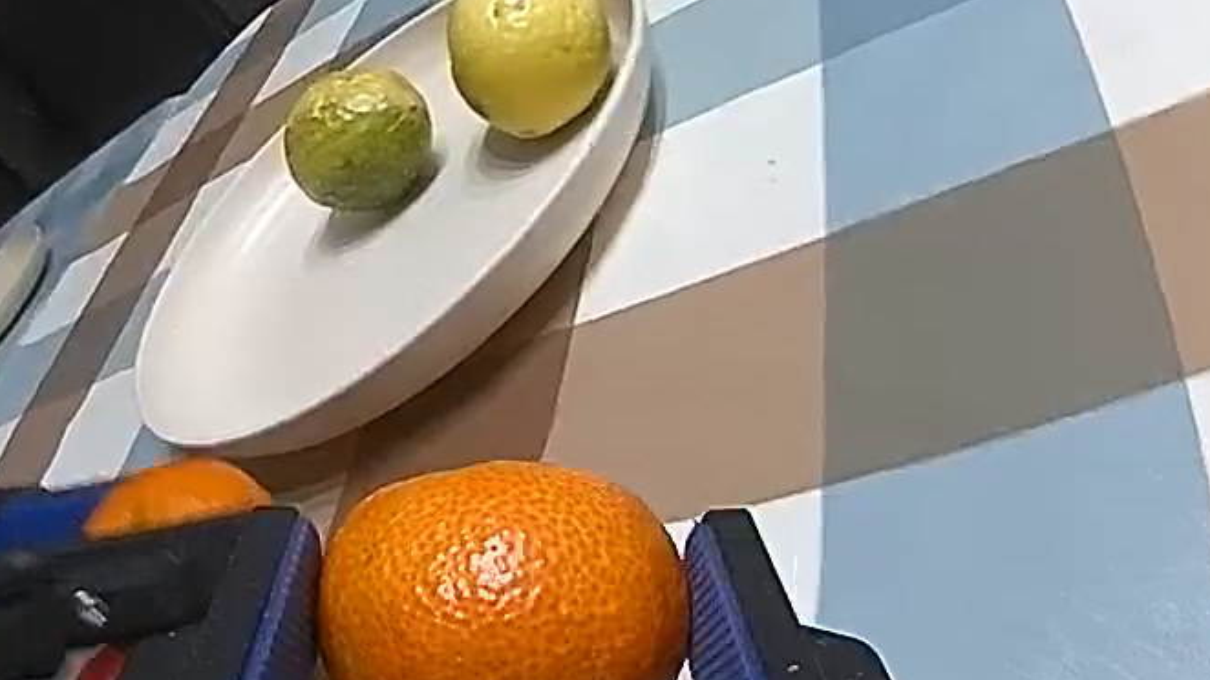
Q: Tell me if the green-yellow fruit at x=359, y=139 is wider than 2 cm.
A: Yes.
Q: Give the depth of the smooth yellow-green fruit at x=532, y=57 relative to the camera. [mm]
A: It's about 305 mm away.
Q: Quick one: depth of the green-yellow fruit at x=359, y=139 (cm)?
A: Looks like 34.1 cm.
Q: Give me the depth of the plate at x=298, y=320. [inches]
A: Maybe 14.1 in.
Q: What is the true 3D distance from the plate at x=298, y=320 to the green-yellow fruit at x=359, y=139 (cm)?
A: Roughly 6.2 cm in a straight line.
